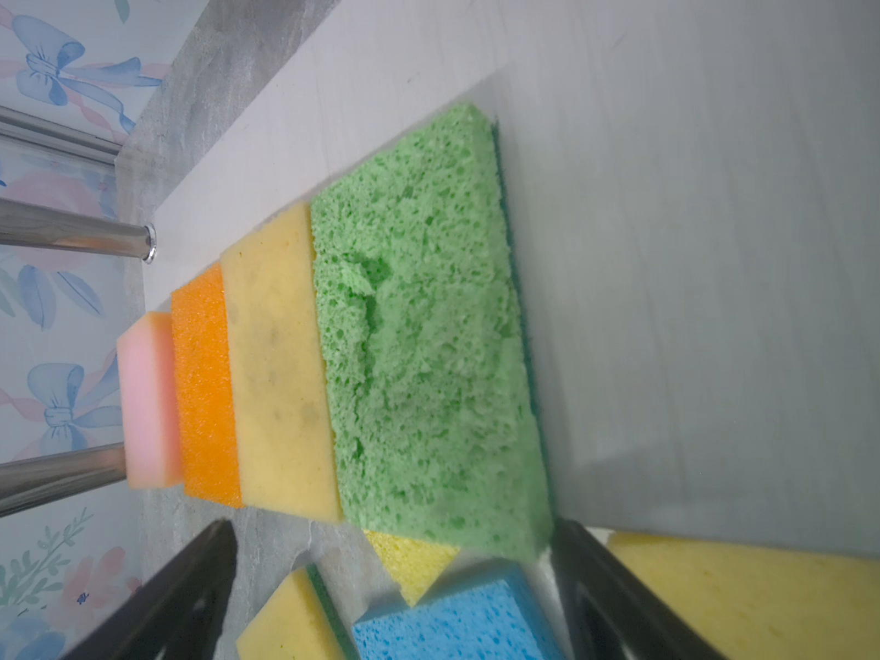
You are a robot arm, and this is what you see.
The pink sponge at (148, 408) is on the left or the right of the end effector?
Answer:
left
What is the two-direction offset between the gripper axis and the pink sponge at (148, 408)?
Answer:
left 0.160 meters, down 0.058 meters
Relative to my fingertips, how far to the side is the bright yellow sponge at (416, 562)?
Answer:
right 0.008 meters
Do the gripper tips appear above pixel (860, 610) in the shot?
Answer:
yes
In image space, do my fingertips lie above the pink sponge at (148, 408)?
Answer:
no
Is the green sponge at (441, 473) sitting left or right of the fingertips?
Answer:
right
